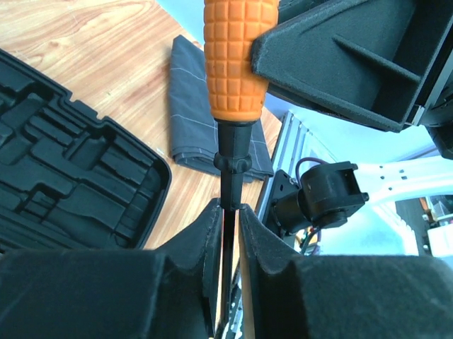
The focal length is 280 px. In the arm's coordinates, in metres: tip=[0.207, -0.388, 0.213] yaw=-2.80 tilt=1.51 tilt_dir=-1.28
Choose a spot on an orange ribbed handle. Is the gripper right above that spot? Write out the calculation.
Orange ribbed handle: pixel (235, 22)
Spot straight below the gripper: (115, 278)
Gap right in the image: about -0.051 m, ignoring height (the point only appears right of the landing spot because of the viewpoint)
Gap up in the image: about 0.019 m
Image right, in the arm's axes = (cos(yaw), sin(yaw)) = (cos(-2.80), sin(-2.80)) = (-0.942, -0.335)
Image up, in the arm's axes = (-sin(yaw), cos(yaw)) = (0.335, -0.942)
Move = gap right * image right + gap up * image up = -0.051 * (-0.942, -0.335) + 0.019 * (0.335, -0.942) = (0.054, -0.001) m
Target = tip + move = (0.207, -0.388) + (0.054, -0.001) = (0.261, -0.389) m
Length of the move = sqrt(0.054^2 + (-0.001)^2) = 0.054 m
Lined up (within 0.02 m)? 0.054 >= 0.02, so no
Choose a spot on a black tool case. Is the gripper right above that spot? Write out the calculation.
Black tool case: pixel (83, 185)
Spot straight below the gripper: (115, 278)
Gap right in the image: about -0.061 m
Gap up in the image: about 0.079 m
Image right, in the arm's axes = (cos(yaw), sin(yaw)) = (cos(-2.80), sin(-2.80)) = (-0.942, -0.335)
Image up, in the arm's axes = (-sin(yaw), cos(yaw)) = (0.335, -0.942)
Move = gap right * image right + gap up * image up = -0.061 * (-0.942, -0.335) + 0.079 * (0.335, -0.942) = (0.084, -0.054) m
Target = tip + move = (0.207, -0.388) + (0.084, -0.054) = (0.291, -0.442) m
Length of the move = sqrt(0.084^2 + (-0.054)^2) = 0.100 m
Lined up (within 0.02 m)? 0.100 >= 0.02, so no
